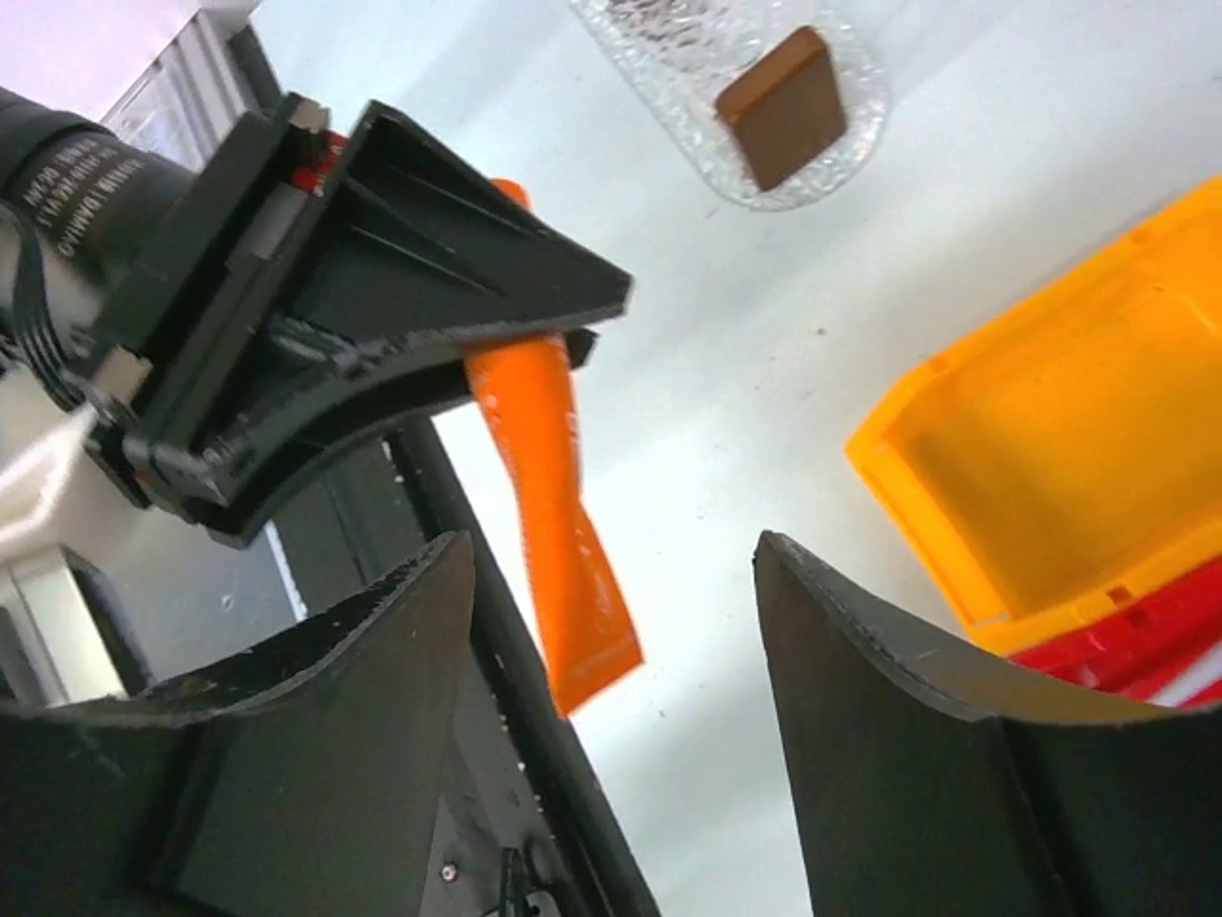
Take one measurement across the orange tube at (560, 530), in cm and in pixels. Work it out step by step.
Physical size ≈ 9.5 cm
Edge pixels: (512, 344), (602, 688)
Apparent size = √((602 − 512)² + (688 − 344)²) = 356 px
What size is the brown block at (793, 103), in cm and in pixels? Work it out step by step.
Physical size ≈ 5.8 cm
Edge pixels: (739, 144), (833, 73)
Apparent size = √((833 − 739)² + (144 − 73)²) = 118 px
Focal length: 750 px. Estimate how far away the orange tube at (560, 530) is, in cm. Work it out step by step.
Distance from the camera = focal length × physical size / apparent size = 750 × 9.5 / 356 = 20.0 cm
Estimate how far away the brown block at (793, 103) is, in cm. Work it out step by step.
Distance from the camera = focal length × physical size / apparent size = 750 × 5.8 / 118 = 36.9 cm
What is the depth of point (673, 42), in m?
0.485
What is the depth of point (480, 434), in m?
0.509
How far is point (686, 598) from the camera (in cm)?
43.1
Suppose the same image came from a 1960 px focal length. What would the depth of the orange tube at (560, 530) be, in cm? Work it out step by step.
Distance from the camera = focal length × physical size / apparent size = 1960 × 9.5 / 356 = 52.3 cm
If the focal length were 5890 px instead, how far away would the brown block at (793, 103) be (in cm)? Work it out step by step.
Distance from the camera = focal length × physical size / apparent size = 5890 × 5.8 / 118 = 289.5 cm
